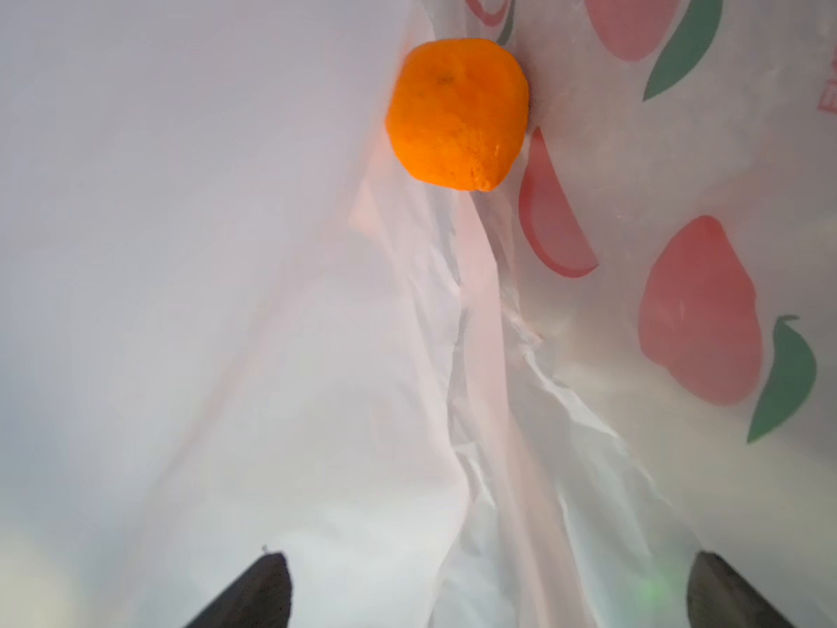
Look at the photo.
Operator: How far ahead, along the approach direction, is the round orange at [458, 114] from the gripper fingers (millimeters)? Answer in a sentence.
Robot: Along where the gripper points, the separation between its tips and the round orange at [458, 114] is 122 millimeters.
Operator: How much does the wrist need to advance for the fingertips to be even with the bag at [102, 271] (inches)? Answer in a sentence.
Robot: The remaining forward travel before the fingers are even with the bag at [102, 271] is 11.1 inches.
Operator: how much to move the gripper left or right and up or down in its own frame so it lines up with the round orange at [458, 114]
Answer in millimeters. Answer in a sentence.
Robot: In the tool frame, pointing the fingers straight at the round orange at [458, 114] calls for a shift of 8 millimeters to the left and 71 millimeters up.
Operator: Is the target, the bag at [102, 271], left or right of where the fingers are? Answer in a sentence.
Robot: From the hand's current position, the bag at [102, 271] is to the left.
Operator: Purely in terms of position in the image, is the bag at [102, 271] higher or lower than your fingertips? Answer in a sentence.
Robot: In the image, the bag at [102, 271] appears higher than the fingertips.
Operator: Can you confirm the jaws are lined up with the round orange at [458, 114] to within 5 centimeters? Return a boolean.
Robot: False
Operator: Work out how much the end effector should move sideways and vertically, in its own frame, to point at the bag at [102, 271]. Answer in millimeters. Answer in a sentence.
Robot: To line the gripper up with the bag at [102, 271] in its own frame, it should move 298 millimeters to the left and 51 millimeters down.
